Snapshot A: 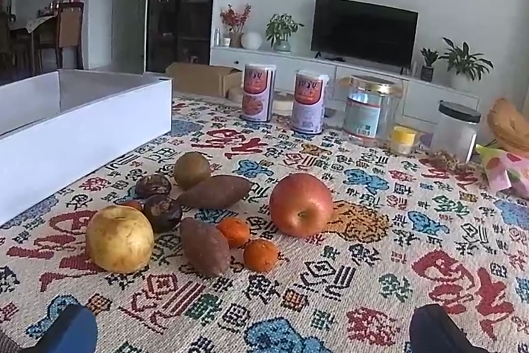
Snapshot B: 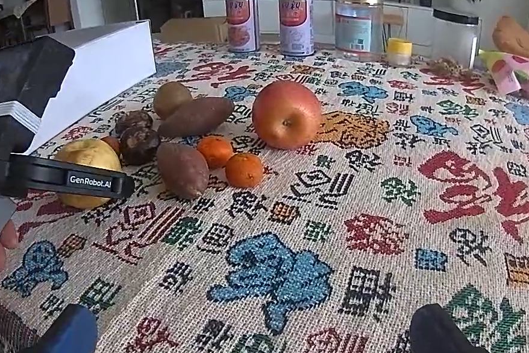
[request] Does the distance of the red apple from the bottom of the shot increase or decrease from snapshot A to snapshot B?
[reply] increase
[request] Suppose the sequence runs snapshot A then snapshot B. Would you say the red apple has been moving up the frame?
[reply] yes
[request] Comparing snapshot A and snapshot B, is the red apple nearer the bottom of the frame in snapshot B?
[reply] no
